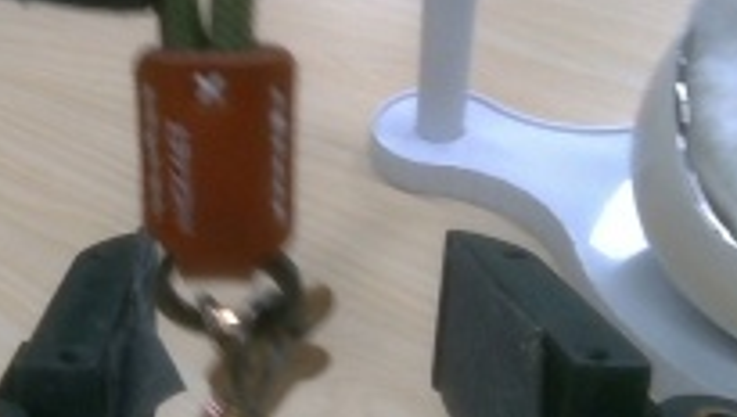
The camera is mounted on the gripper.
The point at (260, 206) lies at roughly 12 centimeters from the camera.
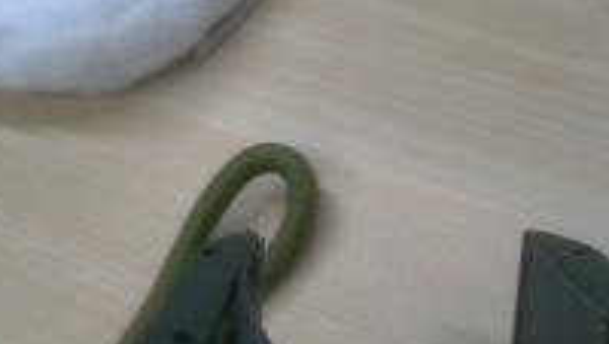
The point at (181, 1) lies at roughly 18 centimeters from the camera.
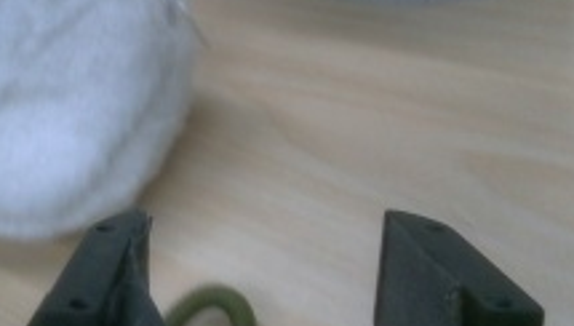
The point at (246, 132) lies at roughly 20 centimeters from the camera.
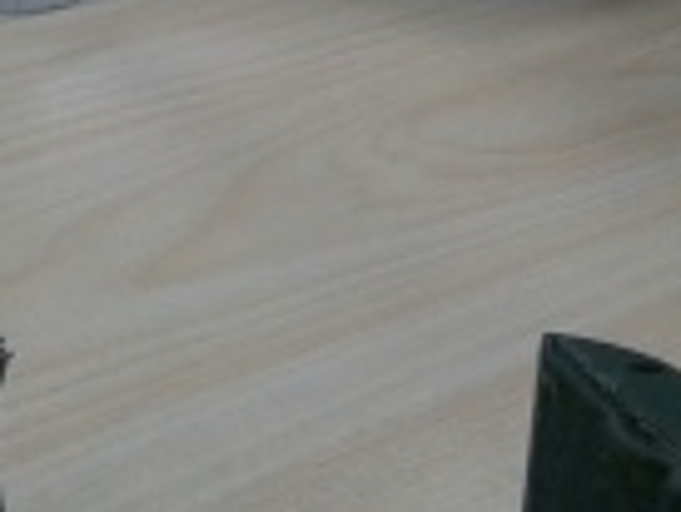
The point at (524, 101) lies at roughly 29 centimeters from the camera.
